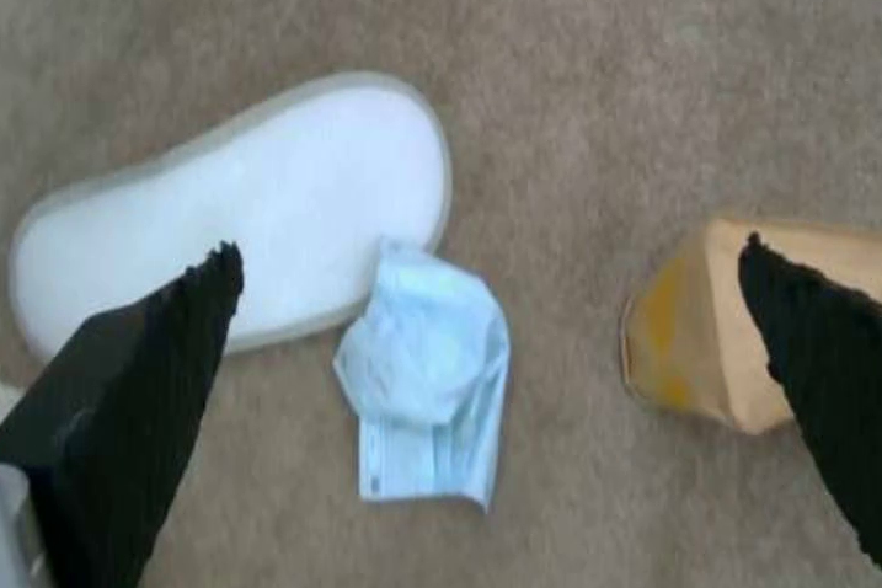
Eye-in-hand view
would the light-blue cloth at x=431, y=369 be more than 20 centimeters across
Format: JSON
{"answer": false}
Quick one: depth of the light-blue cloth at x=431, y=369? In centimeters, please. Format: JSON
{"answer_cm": 33.9}
